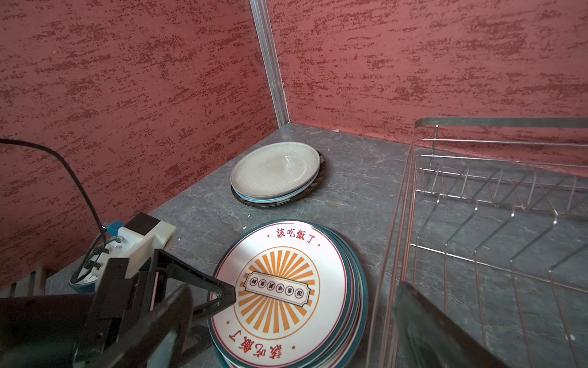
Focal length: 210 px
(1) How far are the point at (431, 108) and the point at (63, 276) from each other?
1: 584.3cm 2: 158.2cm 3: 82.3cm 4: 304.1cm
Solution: 3: 82.3cm
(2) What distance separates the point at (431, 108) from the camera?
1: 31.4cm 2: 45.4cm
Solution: 2: 45.4cm
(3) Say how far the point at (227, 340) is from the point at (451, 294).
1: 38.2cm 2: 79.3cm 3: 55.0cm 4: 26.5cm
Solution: 4: 26.5cm
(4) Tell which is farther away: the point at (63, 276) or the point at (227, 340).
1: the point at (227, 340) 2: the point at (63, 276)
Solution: 2: the point at (63, 276)
